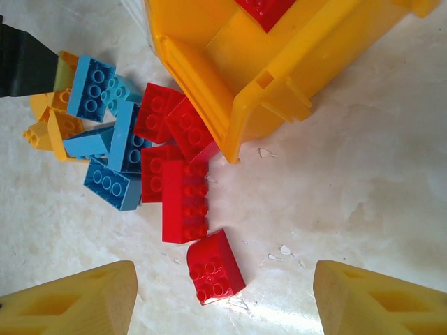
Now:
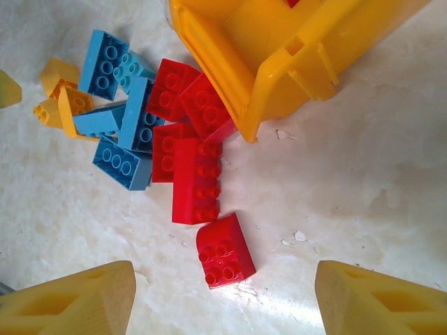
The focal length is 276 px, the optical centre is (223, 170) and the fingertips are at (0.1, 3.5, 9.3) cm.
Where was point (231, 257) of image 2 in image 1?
[220, 273]
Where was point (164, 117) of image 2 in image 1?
[151, 139]
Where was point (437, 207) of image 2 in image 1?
[409, 219]
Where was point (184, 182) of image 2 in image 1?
[172, 202]
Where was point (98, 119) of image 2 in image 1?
[88, 142]
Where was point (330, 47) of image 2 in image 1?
[298, 78]
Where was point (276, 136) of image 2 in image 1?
[258, 154]
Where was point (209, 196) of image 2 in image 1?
[197, 215]
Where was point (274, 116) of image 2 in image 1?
[254, 137]
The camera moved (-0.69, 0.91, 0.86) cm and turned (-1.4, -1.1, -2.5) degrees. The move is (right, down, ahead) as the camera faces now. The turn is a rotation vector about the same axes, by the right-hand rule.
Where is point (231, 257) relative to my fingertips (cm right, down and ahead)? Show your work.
Match in image 1: (220, 273)
Lens distortion: small
Without the rotation = (220, 273) rotated by (1.4, 1.1, 2.5) degrees = (221, 265)
Parallax in x = 221 − 231 = -10 px
Pixels from centre = 221 − 223 = -2 px
Depth = (focal length × move right − pixels from centre × move ahead) / parallax = (276 × (-0.69) − (-2) × 0.86) / (-10) = (-190.44 − (-1.72)) / (-10) = -188.72 / (-10) = 18.9 cm
Right of the camera = (x − centre x) × depth / focal length = (231 − 223) × 18.9 / 276 = 0.5 cm
Down from the camera = (y − centre y) × depth / focal length = (257 − 170) × 18.9 / 276 = 6.0 cm
Offset = (right, down, depth) − fingertips = (0.5, 6.0, 18.9) − (0.1, 3.5, 9.3) = (0.4, 2.5, 9.6) cm
Would closing now pinch that exact spot? no
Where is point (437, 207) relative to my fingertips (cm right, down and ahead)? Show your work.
Match in image 1: (409, 219)
Lens distortion: small
Without the rotation = (409, 219) rotated by (1.4, 1.1, 2.5) degrees = (414, 221)
Parallax in x = 414 − 437 = -23 px
Pixels from centre = 414 − 223 = 191 px
Depth = (focal length × move right − pixels from centre × move ahead) / parallax = (276 × (-0.69) − 191 × 0.86) / (-23) = (-190.44 − 164.26) / (-23) = -354.7 / (-23) = 15.4 cm
Right of the camera ≈ 12.1 cm
Down from the camera ≈ 2.1 cm
Offset = (right, down, depth) − fingertips = (12.1, 2.1, 15.4) − (0.1, 3.5, 9.3) = (12.0, -1.4, 6.1) cm
Would closing now pinch that exact spot? no
